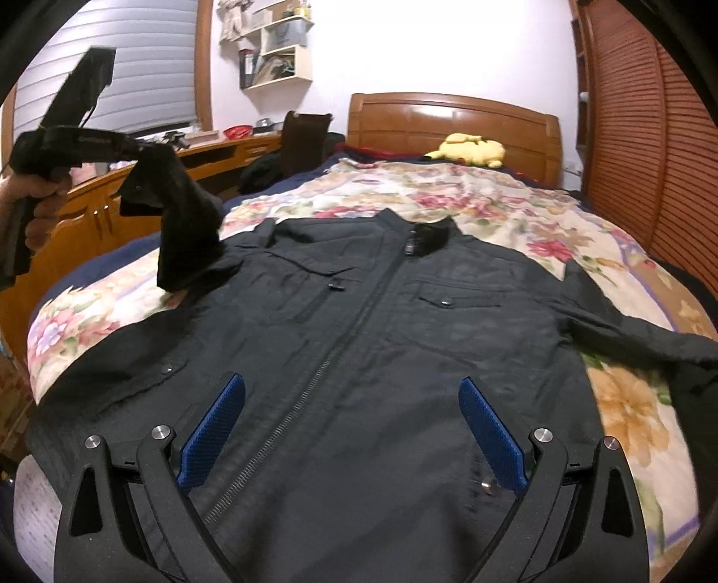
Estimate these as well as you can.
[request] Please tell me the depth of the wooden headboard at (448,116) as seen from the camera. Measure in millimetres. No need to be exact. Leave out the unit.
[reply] 1445
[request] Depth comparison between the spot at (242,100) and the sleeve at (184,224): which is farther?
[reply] spot at (242,100)
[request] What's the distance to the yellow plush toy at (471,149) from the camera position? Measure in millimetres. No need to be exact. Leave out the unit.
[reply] 1333
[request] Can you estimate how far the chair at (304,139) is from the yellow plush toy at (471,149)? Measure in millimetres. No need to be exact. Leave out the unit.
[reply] 954
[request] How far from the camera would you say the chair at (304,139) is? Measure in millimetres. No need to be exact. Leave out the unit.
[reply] 1316
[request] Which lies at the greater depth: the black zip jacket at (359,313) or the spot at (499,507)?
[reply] black zip jacket at (359,313)
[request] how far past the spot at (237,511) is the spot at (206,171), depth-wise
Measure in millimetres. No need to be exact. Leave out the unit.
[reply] 1148
